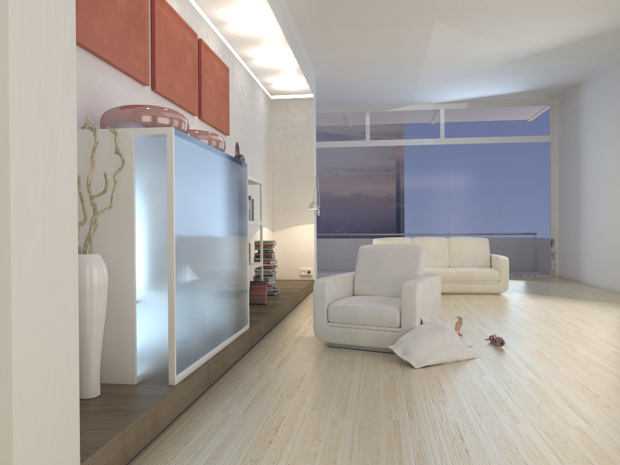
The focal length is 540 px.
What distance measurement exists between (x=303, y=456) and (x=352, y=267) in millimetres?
10206

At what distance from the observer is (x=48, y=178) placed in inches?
68.9

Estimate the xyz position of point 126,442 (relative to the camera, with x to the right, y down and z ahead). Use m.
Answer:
(-0.78, 0.89, 2.27)

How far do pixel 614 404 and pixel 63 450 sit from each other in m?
2.84

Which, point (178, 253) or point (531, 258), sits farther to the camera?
point (531, 258)

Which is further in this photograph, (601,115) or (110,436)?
(601,115)

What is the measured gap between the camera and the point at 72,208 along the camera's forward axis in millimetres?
1884

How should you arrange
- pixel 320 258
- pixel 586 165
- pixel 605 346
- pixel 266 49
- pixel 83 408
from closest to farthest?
pixel 83 408 < pixel 605 346 < pixel 266 49 < pixel 586 165 < pixel 320 258

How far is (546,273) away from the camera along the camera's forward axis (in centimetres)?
1092

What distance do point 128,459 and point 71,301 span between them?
0.84 meters

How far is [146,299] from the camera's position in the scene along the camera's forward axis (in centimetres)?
292

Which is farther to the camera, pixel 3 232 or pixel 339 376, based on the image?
pixel 339 376

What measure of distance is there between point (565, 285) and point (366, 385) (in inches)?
280

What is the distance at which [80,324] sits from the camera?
8.67ft

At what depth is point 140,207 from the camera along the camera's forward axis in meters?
2.92

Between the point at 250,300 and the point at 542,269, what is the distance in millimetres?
7296

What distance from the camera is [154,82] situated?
13.9ft

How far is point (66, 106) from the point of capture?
1851mm

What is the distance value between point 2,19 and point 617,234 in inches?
340

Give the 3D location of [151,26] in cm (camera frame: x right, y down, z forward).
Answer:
(-126, -162, 424)

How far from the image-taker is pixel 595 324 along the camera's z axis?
5.52 metres

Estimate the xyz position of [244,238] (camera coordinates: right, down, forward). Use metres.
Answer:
(-0.54, 0.05, 4.42)

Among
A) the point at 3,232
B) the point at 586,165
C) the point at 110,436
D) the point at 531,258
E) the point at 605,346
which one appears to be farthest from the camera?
the point at 531,258
